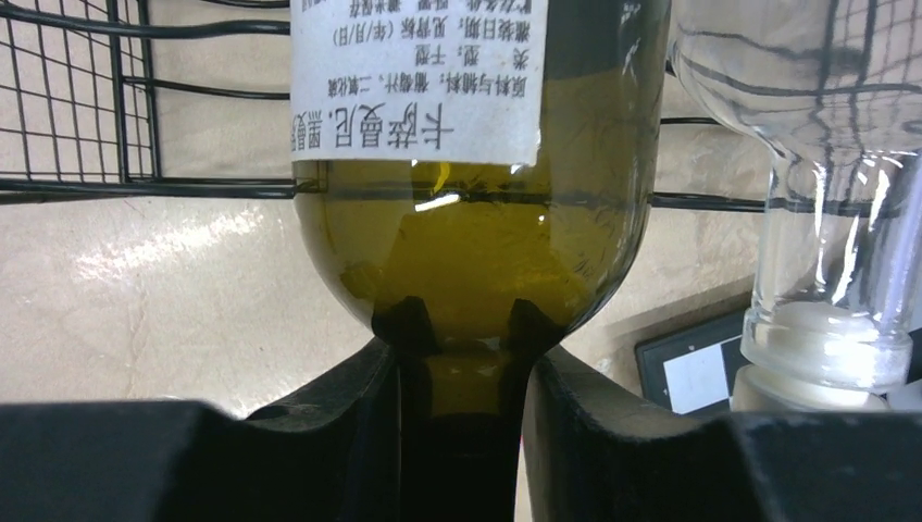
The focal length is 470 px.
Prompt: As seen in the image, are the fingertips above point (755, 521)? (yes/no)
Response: Yes

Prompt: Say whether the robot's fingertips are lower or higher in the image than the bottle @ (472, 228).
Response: Lower

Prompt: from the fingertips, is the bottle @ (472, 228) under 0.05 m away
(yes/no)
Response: No

